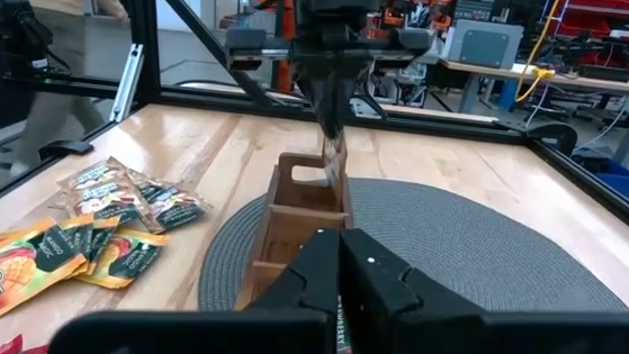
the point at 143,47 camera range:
627 mm
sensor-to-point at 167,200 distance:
382 mm
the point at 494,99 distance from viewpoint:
3701 mm
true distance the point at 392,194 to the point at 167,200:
266 mm
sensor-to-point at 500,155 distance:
629 mm
